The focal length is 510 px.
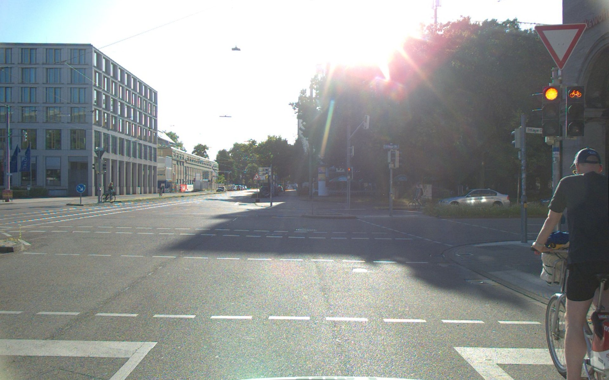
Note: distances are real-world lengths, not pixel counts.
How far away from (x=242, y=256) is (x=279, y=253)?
1.10m

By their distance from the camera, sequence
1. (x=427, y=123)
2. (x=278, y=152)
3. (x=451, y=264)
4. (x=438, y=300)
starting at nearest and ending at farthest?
(x=438, y=300) → (x=451, y=264) → (x=427, y=123) → (x=278, y=152)

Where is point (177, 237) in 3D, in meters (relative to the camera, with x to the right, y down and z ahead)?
(-3.94, 1.45, 15.28)

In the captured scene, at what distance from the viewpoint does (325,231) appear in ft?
60.2

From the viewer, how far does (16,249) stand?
1128 cm

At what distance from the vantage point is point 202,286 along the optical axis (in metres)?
8.11

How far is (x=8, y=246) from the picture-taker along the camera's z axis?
11.4 metres

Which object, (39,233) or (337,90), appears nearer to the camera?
(39,233)

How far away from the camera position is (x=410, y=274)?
9.76 m

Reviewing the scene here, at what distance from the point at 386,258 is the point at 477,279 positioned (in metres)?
2.84

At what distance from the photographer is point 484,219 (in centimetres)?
2332

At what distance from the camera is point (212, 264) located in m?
10.3

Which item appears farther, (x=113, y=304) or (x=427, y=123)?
(x=427, y=123)

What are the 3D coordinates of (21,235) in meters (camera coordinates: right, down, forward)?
(-8.63, 1.39, 15.32)

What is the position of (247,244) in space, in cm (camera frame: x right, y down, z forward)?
(-169, 151, 1396)

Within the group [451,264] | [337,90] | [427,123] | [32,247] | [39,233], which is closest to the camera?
[451,264]

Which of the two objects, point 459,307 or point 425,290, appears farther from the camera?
point 425,290

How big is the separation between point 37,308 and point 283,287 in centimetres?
344

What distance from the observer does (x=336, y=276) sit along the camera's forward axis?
9335mm

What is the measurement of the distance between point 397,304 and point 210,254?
577 centimetres

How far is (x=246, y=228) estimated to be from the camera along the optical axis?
62.0ft

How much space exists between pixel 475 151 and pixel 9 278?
46547 millimetres

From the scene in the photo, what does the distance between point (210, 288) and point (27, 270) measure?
3.74m
